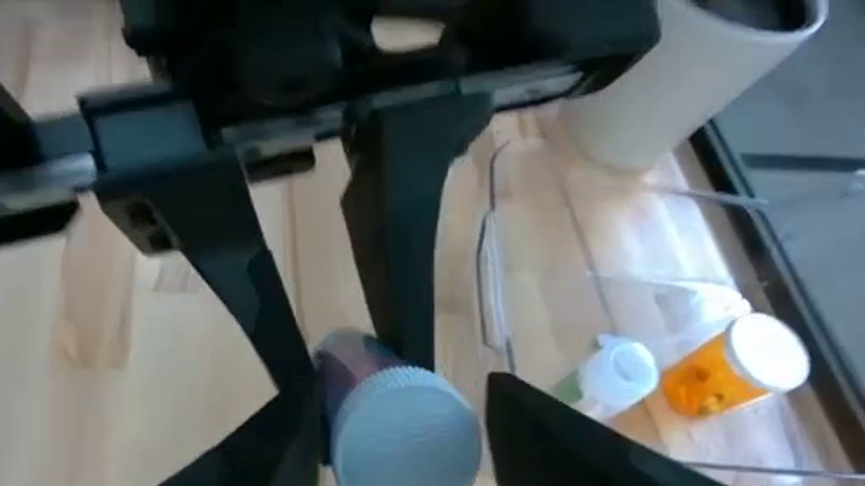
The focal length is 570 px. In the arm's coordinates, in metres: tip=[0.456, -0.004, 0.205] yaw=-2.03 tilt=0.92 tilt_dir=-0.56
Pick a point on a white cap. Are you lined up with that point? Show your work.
White cap: pixel (405, 426)
Spot straight below the gripper: (414, 402)
Offset right in the image ≈ -0.004 m
Offset up in the image ≈ -0.008 m
Image right, in the arm's axes = (cos(yaw), sin(yaw)) = (cos(-2.03), sin(-2.03)) = (-0.443, -0.896)
Image up, in the arm's axes = (-sin(yaw), cos(yaw)) = (0.896, -0.443)
Move = offset right · image right + offset up · image up = -0.004 · (-0.443, -0.896) + (-0.008) · (0.896, -0.443) = (-0.005, 0.007) m
Goal = tip + move = (0.456, -0.004) + (-0.005, 0.007) = (0.451, 0.003) m
Distance to move = √((-0.005)² + 0.007²) = 0.009 m
Lined up (within 0.02 m)? 0.009 < 0.02, so yes
